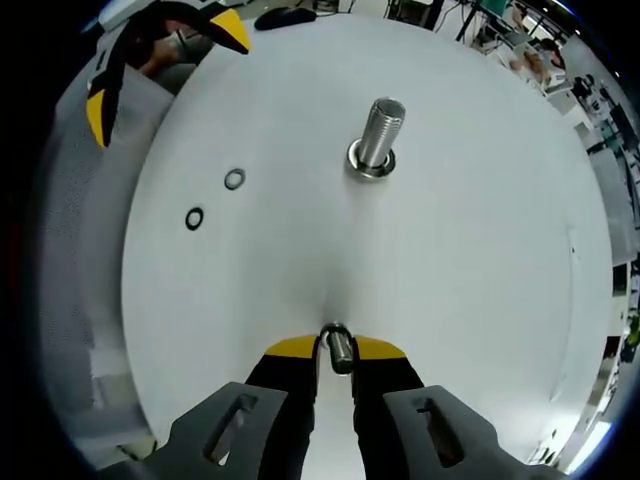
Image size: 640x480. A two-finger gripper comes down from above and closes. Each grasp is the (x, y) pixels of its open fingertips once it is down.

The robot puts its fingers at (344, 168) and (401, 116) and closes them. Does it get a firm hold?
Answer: Yes

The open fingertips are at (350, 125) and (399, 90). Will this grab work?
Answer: No

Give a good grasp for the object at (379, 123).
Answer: [[332, 136], [417, 151]]

